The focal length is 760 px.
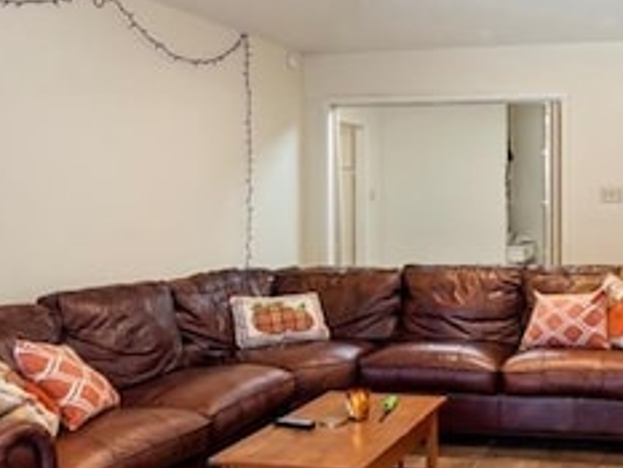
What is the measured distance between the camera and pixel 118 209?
466 centimetres

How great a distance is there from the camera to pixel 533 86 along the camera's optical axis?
5.75m

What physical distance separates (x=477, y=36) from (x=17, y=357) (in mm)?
3784

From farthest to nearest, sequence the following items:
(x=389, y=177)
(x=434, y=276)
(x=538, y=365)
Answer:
1. (x=389, y=177)
2. (x=434, y=276)
3. (x=538, y=365)

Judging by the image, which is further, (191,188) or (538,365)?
(191,188)

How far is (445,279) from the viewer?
477 cm

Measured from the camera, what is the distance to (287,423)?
3120 mm

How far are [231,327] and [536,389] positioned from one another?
5.91ft

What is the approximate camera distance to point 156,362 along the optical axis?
412 cm

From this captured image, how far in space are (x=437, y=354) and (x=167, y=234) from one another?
6.20 ft

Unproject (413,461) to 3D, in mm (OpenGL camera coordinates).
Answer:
(510, -1090, -3669)

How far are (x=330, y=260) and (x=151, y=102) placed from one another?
7.81ft

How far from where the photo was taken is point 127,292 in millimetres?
4191

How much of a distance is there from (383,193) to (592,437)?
16.6 feet

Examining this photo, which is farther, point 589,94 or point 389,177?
point 389,177

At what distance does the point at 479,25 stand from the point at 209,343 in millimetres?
2844

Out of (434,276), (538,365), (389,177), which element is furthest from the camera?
(389,177)

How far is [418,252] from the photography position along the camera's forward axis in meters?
8.34

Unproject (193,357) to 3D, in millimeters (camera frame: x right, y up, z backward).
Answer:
(-564, -653, -4398)

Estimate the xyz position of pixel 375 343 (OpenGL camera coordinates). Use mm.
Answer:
(419, -657, -4635)

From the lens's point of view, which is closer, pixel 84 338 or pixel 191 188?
pixel 84 338

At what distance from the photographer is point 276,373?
3929mm

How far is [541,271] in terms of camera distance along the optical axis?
4.61 m
